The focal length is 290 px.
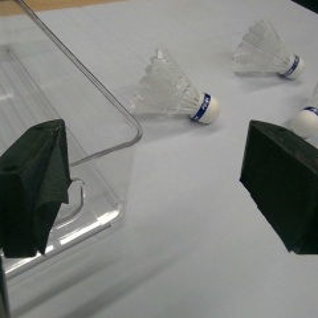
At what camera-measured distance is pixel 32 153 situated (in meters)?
0.084

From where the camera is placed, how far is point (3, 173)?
73 mm

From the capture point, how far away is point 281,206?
0.311 feet

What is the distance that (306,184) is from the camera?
8.4cm

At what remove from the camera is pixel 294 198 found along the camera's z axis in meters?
0.089

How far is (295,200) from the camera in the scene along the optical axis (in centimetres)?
8.8

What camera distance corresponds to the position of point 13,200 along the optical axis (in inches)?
2.97

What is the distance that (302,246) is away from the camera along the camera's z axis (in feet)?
0.289
